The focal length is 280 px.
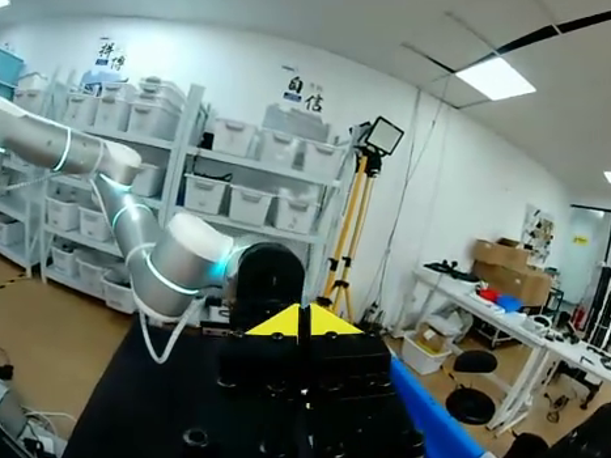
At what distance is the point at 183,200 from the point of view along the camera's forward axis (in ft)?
5.91

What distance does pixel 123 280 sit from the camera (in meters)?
1.80

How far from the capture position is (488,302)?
173.3 centimetres

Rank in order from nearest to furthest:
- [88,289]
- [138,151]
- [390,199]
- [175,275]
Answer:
1. [175,275]
2. [88,289]
3. [138,151]
4. [390,199]

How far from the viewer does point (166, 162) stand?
2.02m

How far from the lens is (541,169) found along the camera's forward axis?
10.627 feet

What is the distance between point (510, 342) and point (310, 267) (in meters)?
2.83

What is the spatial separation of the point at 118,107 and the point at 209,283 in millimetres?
1879

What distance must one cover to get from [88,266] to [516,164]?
5.06 meters

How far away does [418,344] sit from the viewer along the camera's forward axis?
6.885ft

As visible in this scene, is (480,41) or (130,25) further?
(130,25)

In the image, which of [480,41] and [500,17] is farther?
[480,41]

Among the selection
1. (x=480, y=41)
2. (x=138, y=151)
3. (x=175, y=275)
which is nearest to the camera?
(x=175, y=275)

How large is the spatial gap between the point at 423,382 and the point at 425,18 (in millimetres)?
2779

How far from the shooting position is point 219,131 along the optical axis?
5.556 feet

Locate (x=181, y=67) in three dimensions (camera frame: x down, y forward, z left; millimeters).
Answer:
(-1430, 1992, 1131)

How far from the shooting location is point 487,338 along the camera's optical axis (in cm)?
273.8

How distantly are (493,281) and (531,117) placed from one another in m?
1.96

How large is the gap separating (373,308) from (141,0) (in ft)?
12.40

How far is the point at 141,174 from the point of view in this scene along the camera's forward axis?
167.6cm

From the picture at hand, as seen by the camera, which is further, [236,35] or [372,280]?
[372,280]

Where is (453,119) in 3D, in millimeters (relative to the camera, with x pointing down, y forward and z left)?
(-1233, 2686, -1720)

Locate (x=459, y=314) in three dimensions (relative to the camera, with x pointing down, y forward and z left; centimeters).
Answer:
(101.1, 269.4, -174.7)
